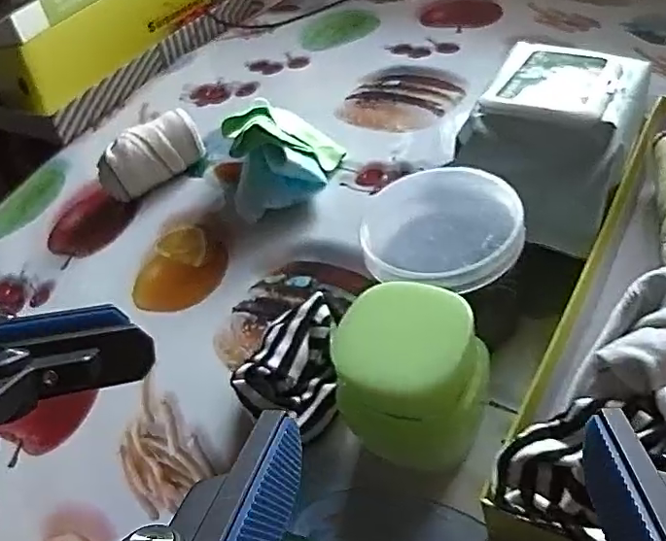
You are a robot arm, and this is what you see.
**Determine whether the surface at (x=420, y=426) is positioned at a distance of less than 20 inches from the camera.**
yep

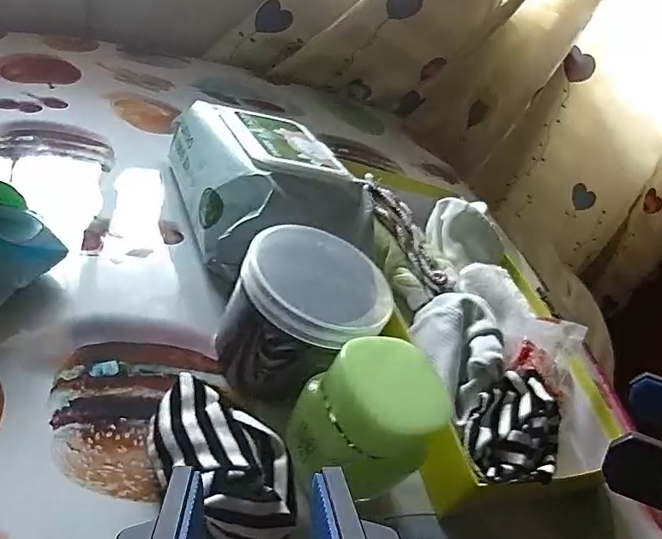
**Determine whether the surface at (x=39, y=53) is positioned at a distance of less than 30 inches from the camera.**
yep

